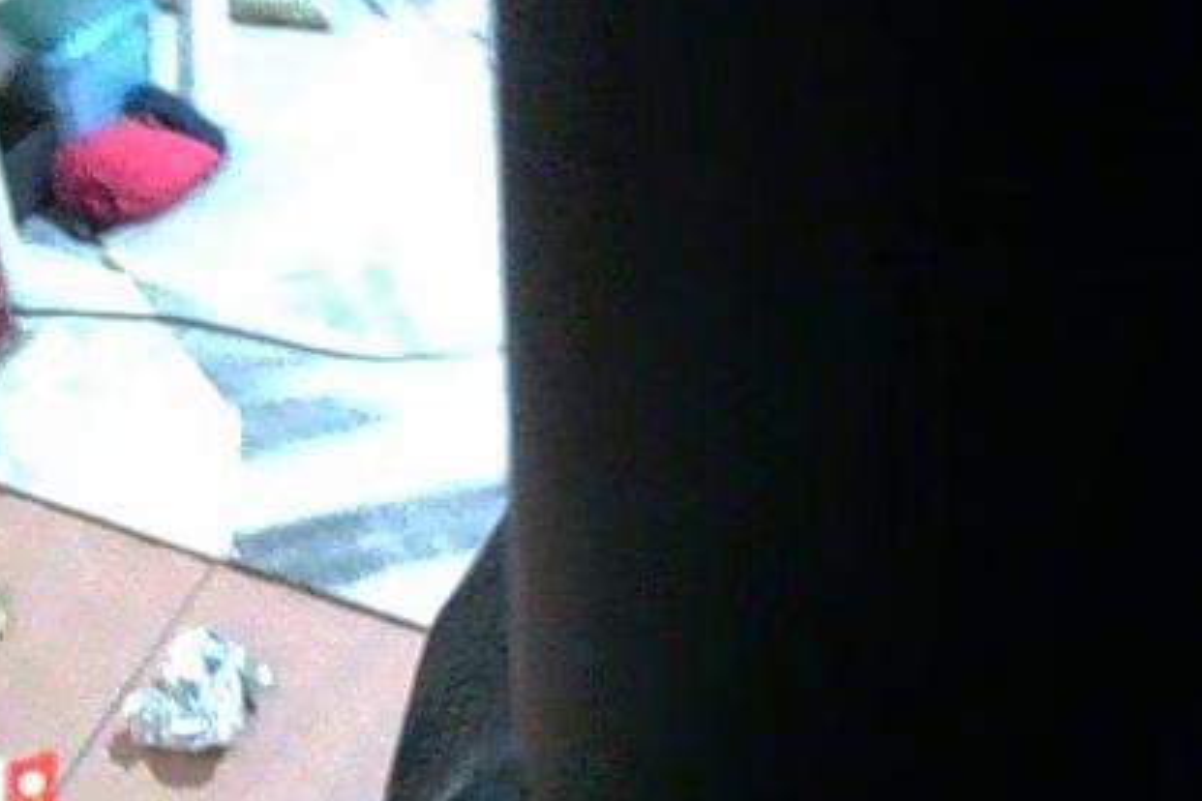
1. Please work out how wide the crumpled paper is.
9.5 cm
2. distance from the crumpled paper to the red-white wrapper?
13.9 cm
